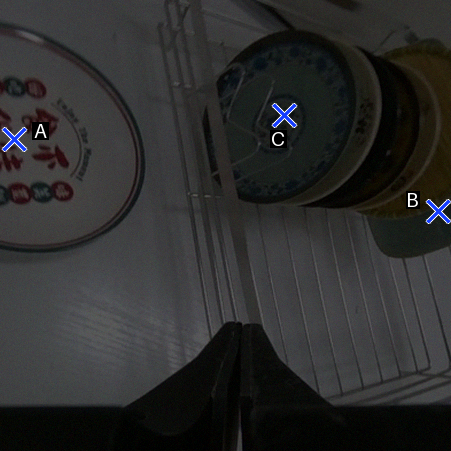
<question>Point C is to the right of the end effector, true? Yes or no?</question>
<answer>Yes</answer>
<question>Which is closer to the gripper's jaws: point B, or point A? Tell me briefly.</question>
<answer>Nearer: point A</answer>
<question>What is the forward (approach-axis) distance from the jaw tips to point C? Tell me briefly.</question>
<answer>Approximately 0.275 metres.</answer>
